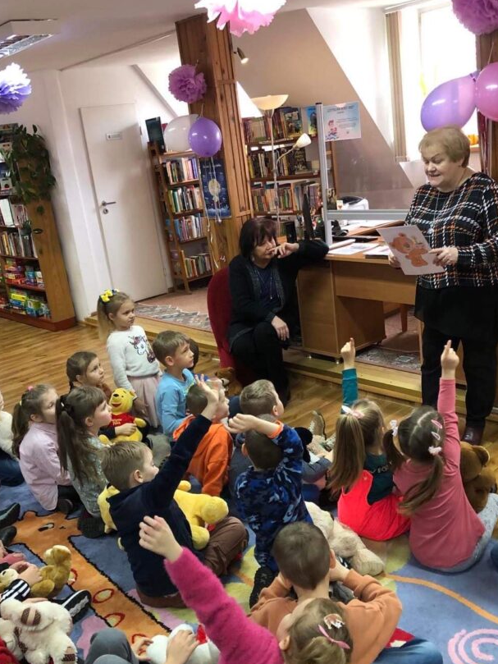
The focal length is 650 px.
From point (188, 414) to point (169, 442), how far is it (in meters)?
0.27

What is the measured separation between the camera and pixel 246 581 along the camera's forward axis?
8.10 feet

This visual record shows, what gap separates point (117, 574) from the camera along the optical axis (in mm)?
2651

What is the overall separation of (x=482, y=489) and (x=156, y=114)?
5.91m

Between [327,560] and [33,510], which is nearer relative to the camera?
[327,560]

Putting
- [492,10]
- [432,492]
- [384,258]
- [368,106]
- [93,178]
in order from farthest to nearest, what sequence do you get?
[93,178] > [368,106] > [384,258] > [492,10] > [432,492]

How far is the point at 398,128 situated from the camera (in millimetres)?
5812

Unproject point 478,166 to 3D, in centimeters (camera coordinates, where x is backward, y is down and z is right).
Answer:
(-592, -150, 208)

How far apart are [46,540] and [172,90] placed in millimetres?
3049

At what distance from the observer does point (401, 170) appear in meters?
5.96

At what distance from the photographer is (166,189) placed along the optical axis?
7.05 metres

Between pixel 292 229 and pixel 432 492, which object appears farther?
pixel 292 229

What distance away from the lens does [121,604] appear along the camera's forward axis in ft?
8.06

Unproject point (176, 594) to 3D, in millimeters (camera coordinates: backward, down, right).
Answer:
(-2399, 971, -267)

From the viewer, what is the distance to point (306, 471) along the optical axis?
2.79 m

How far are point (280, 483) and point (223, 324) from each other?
2.31 metres

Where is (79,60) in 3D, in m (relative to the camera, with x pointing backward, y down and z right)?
(-5.88, -2.46, -1.54)

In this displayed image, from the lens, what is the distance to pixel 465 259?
9.57 feet

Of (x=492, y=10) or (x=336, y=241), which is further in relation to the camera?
(x=336, y=241)

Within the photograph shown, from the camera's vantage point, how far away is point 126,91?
272 inches

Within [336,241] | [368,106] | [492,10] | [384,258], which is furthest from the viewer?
[368,106]

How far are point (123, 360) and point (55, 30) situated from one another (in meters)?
2.28

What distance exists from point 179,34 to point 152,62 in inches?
94.2
